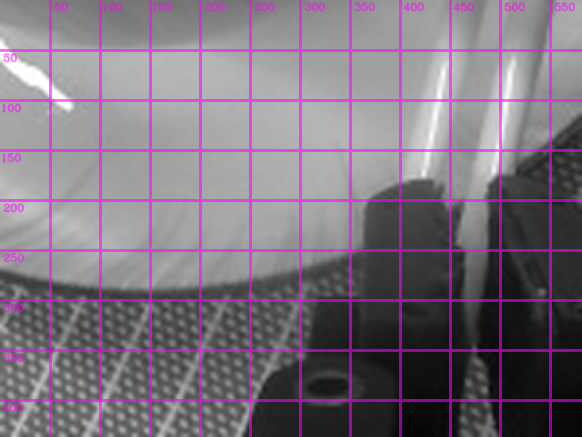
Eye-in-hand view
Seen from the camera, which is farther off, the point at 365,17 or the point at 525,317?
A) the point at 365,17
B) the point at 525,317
A

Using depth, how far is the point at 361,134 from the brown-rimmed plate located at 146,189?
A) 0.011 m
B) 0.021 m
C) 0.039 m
C

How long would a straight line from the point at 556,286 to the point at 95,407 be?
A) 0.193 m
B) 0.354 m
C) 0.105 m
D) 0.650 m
C

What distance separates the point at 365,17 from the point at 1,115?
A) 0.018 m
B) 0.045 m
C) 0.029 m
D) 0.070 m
D

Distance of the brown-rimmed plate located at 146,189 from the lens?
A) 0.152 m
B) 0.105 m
A

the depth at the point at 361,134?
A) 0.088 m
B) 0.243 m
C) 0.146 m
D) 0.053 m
C

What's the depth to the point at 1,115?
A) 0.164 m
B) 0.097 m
A

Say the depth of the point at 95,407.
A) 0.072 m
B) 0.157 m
B

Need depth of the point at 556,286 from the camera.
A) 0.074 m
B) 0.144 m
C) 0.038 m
A

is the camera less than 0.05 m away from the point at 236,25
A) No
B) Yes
A

